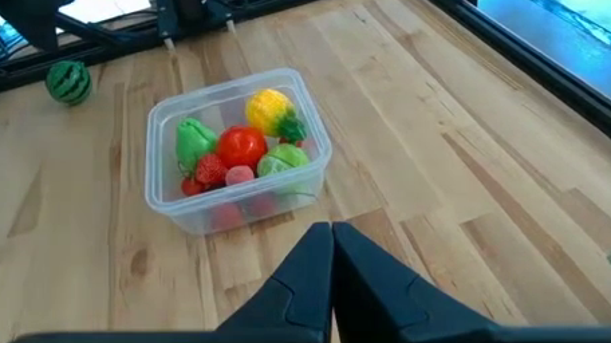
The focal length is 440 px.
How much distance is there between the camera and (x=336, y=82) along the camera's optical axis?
0.560m

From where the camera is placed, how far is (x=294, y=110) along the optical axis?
1.514ft

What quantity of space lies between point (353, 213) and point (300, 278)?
338 mm

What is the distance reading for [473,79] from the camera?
20.67 inches

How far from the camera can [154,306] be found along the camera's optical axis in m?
0.366

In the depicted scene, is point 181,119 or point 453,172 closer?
point 453,172

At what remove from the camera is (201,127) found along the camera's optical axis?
459 mm

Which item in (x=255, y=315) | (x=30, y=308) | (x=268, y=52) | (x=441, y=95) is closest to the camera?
(x=255, y=315)

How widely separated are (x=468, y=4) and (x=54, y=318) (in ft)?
2.096

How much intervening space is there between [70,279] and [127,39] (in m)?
0.443

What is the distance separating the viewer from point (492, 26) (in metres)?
0.577

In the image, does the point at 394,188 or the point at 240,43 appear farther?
the point at 240,43

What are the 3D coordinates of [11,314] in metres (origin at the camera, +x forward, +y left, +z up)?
(0.379, 0.264, -0.128)

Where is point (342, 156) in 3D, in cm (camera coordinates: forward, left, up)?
(46.4, -3.9, 1.7)

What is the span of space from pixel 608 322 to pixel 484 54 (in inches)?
13.98

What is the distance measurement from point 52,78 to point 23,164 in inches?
5.46

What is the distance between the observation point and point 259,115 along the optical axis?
17.87 inches

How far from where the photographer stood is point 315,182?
397 mm

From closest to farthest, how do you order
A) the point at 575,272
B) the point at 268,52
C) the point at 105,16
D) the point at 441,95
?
the point at 575,272
the point at 441,95
the point at 268,52
the point at 105,16

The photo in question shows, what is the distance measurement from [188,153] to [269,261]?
0.147m

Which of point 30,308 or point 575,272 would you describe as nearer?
point 575,272

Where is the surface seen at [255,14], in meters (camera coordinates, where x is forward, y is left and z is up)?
(0.731, 0.086, 0.268)

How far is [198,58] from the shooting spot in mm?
657
